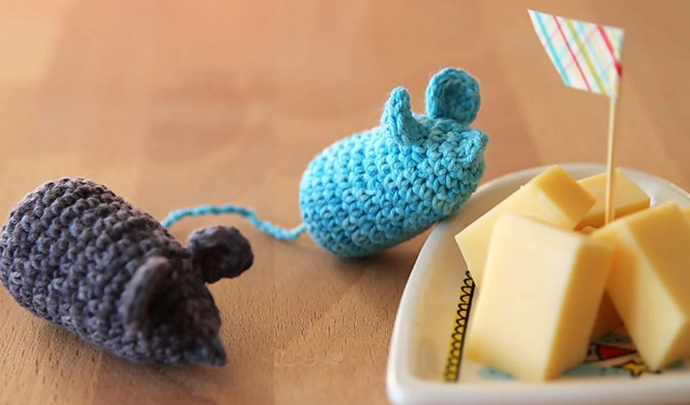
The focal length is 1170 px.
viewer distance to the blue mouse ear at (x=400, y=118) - 323 millimeters
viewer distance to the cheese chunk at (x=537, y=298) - 291 millimeters
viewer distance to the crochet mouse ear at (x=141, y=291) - 288 millimeters
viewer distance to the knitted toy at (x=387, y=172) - 334 millimeters
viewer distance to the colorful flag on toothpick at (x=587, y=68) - 298 millimeters
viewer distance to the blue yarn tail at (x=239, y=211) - 385 millimeters
